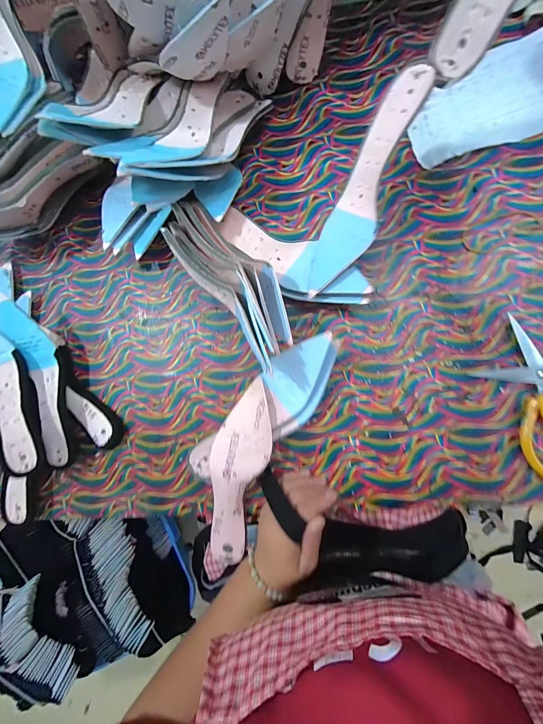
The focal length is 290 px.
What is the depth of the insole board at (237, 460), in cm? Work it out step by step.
Edge pixels: (262, 380), (212, 559)
Real size ≈ 23.1 cm
Apparent size = √((262 − 212)² + (559 − 380)²) = 186 px
Depth = focal length × real size ÷ apparent size = 290 × 23.1 ÷ 186 = 36.0 cm
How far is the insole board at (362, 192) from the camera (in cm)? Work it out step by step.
Edge pixels: (424, 63), (316, 294)
Real size ≈ 28.8 cm
Apparent size = √((424 − 316)² + (294 − 63)²) = 255 px
Depth = focal length × real size ÷ apparent size = 290 × 28.8 ÷ 255 = 32.8 cm
